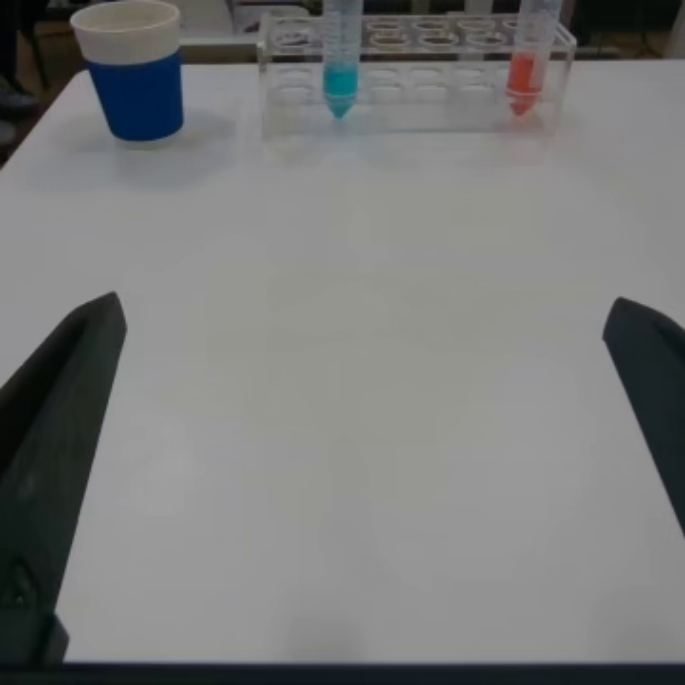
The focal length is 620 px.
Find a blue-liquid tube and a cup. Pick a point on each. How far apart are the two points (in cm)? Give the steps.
Blue-liquid tube: at (347, 29), depth ≈ 44.7 cm
Cup: at (130, 97), depth ≈ 44.6 cm
Gap in the image plane ≈ 16.6 cm
Depth gap = 44.7 - 44.6 = 0.1 cm
Distance = sqrt(gap in the image plane^2 + depth gap^2) = sqrt(16.6^2 + 0.1^2) = 16.6 cm
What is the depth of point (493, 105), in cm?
51.7
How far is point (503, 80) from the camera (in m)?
0.56
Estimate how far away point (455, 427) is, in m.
0.28
